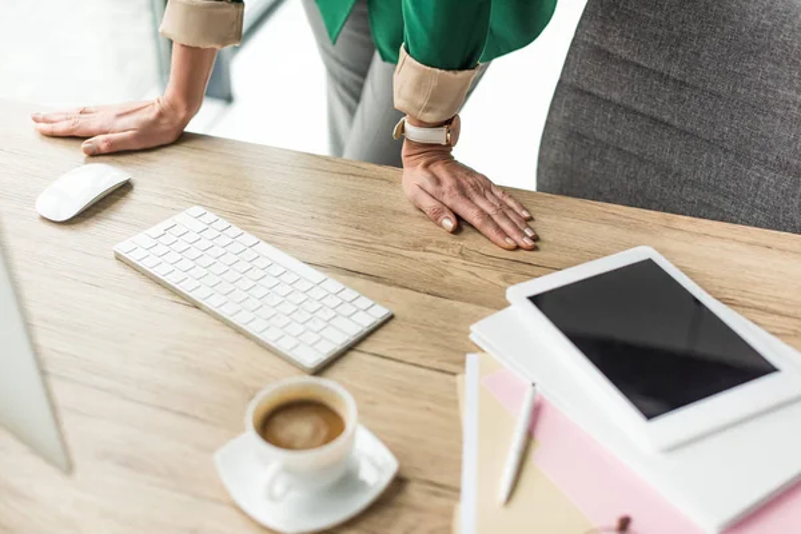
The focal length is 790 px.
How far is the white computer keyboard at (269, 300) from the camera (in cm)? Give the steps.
Edges: (144, 230), (353, 346)
Physical span ≈ 27.1 cm
Span in pixels = √((353 − 144)² + (346 − 230)²) = 239 px
Depth = focal length × physical span ÷ span in pixels = 790 × 27.1 ÷ 239 = 89.6 cm
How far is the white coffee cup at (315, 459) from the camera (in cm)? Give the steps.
Edges: (302, 376), (302, 490)
Physical span ≈ 9.5 cm
Span in pixels = 490 − 376 = 114 px
Depth = focal length × physical span ÷ span in pixels = 790 × 9.5 ÷ 114 = 65.8 cm
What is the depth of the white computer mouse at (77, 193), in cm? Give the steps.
Edges: (40, 216), (115, 167)
Physical span ≈ 11.6 cm
Span in pixels = √((115 − 40)² + (216 − 167)²) = 90 px
Depth = focal length × physical span ÷ span in pixels = 790 × 11.6 ÷ 90 = 101.8 cm
